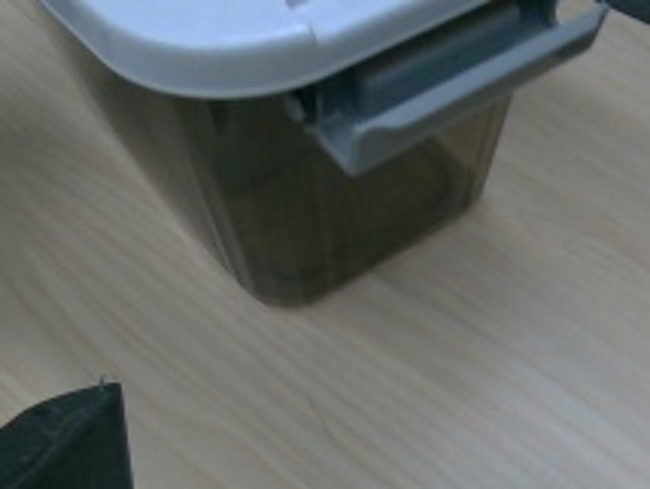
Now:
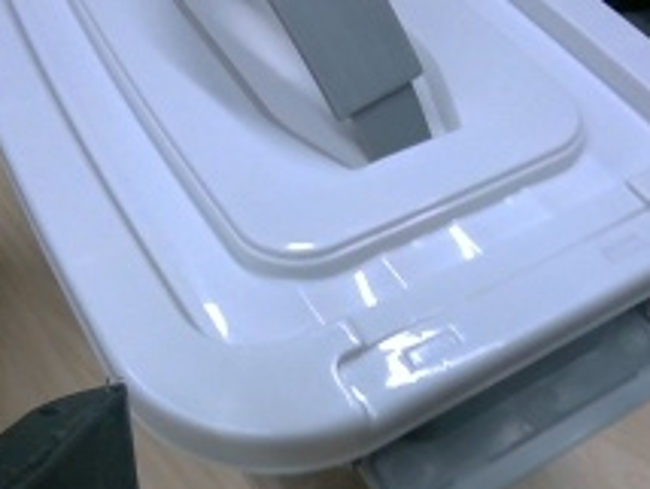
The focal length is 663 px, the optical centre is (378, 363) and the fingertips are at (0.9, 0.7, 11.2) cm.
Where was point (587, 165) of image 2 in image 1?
out of view
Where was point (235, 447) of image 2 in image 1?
[198, 63]
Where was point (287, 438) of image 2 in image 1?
[242, 51]
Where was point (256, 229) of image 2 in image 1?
out of view
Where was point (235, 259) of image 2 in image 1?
out of view
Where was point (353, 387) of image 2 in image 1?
[302, 17]
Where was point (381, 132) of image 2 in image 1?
out of view
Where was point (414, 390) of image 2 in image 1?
[350, 18]
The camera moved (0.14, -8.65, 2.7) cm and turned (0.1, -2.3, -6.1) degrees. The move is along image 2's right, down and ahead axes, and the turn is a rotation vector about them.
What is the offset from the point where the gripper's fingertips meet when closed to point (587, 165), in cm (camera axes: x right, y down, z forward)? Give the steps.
Same point in image 1: out of view, so can't triangulate
Depth by eye ≈ 16.6 cm
Right of the camera = (x − centre x) × depth ÷ focal length = (587 − 378) × 16.6 ÷ 663 = 5.2 cm
Down from the camera = (y − centre y) × depth ÷ focal length = (165 − 363) × 16.6 ÷ 663 = -5.0 cm
Offset = (right, down, depth) − fingertips = (5.2, -5.0, 16.6) − (0.9, 0.7, 11.2) = (4.3, -5.7, 5.4) cm
Between the fingers? no
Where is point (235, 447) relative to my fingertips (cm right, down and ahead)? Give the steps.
Same point in image 1: (198, 63)
Lens distortion: small
Without the rotation = (198, 63) rotated by (-0.1, 2.3, 6.1) degrees = (259, 51)
Parallax in y = 51 − 447 = -396 px
Pixels from centre = 51 − 363 = -312 px
Depth = (focal length × move down − pixels from centre × move ahead) ÷ parallax = (663 × (-8.65) − (-312) × 2.7) ÷ (-396) = (-5734.95 − (-842.4)) ÷ (-396) = -4892.55 ÷ (-396) = 12.4 cm
Right of the camera = (x − centre x) × depth ÷ focal length = (235 − 378) × 12.4 ÷ 663 = -2.7 cm
Down from the camera = (y − centre y) × depth ÷ focal length = (447 − 363) × 12.4 ÷ 663 = 1.6 cm
Offset = (right, down, depth) − fingertips = (-2.7, 1.6, 12.4) − (0.9, 0.7, 11.2) = (-3.6, 0.9, 1.2) cm
Between the fingers? maybe
